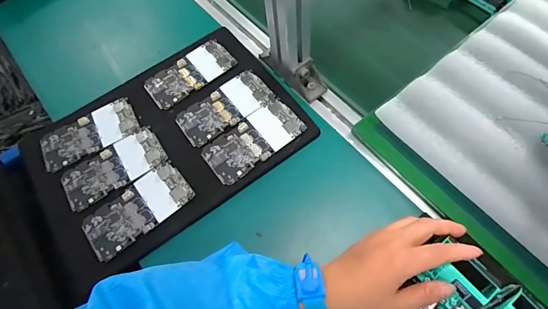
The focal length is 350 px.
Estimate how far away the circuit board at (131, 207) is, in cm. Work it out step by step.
Opposite edges: (90, 245), (183, 177)
Actual size ≈ 14.2 cm
Size in the image = √((183 − 90)² + (245 − 177)²) = 115 px
Depth = focal length × actual size ÷ size in the image = 350 × 14.2 ÷ 115 = 43.2 cm
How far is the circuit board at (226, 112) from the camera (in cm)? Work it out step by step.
Opposite edges: (184, 134), (263, 82)
Actual size ≈ 13.2 cm
Size in the image = √((263 − 184)² + (134 − 82)²) = 95 px
Depth = focal length × actual size ÷ size in the image = 350 × 13.2 ÷ 95 = 48.6 cm
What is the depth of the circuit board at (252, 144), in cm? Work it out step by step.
Opposite edges: (212, 170), (292, 111)
Actual size ≈ 13.1 cm
Size in the image = √((292 − 212)² + (170 − 111)²) = 99 px
Depth = focal length × actual size ÷ size in the image = 350 × 13.1 ÷ 99 = 46.3 cm
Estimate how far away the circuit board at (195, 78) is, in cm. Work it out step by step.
Opposite edges: (152, 98), (226, 49)
Actual size ≈ 13.3 cm
Size in the image = √((226 − 152)² + (98 − 49)²) = 89 px
Depth = focal length × actual size ÷ size in the image = 350 × 13.3 ÷ 89 = 52.3 cm
